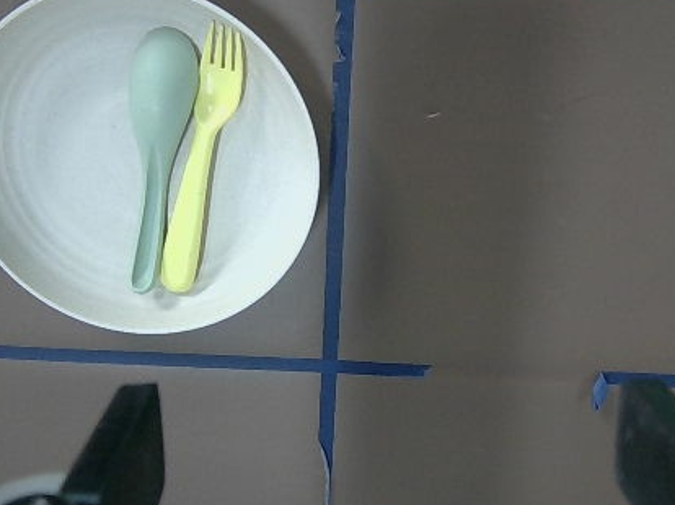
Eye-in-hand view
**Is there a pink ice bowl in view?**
no

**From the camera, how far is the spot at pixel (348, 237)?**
446 millimeters

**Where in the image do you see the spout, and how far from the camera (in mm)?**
not in frame

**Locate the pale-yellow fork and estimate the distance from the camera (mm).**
(199, 176), 418 millimeters

